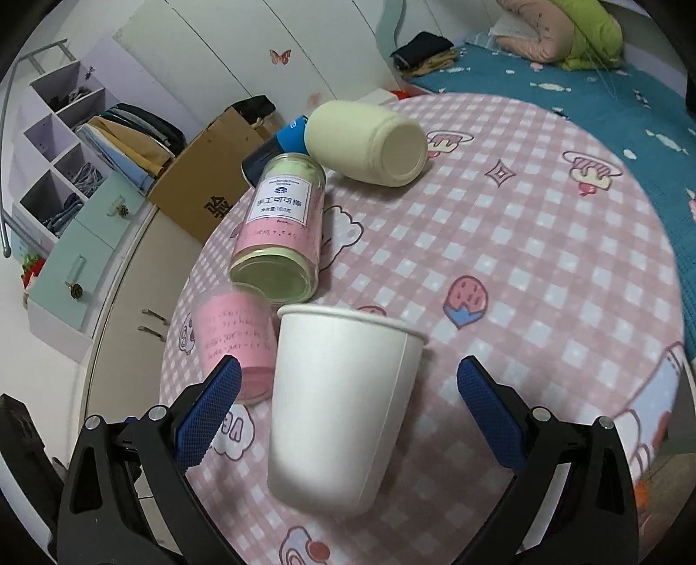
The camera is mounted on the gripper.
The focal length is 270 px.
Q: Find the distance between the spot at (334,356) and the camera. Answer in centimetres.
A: It's 9 centimetres away.
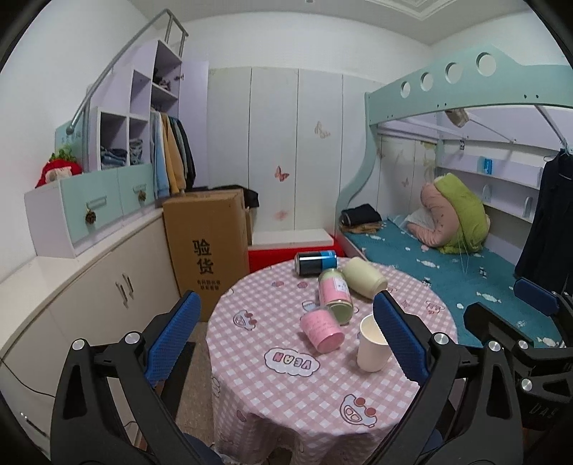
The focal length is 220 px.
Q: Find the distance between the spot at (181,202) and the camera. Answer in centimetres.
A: It's 106 centimetres away.
